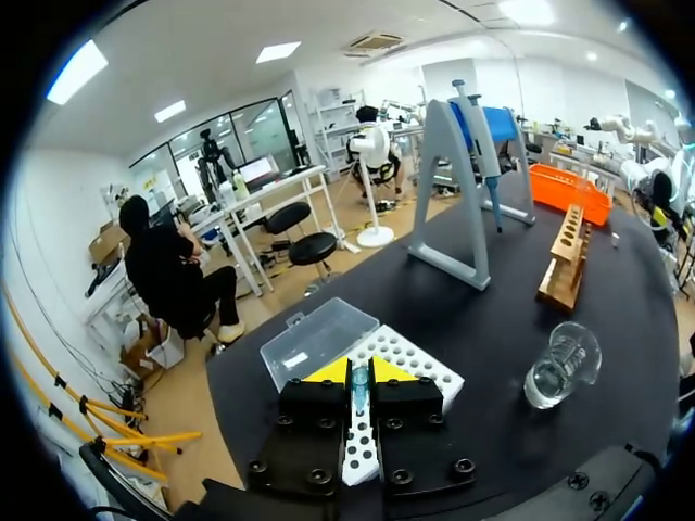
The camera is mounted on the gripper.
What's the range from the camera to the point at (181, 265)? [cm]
97.9 cm
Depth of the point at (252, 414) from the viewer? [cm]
23.5 cm
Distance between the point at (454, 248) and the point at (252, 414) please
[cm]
44.2 cm
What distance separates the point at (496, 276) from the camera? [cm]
33.8 cm
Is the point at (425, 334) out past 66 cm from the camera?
Nope
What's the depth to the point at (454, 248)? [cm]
42.4 cm
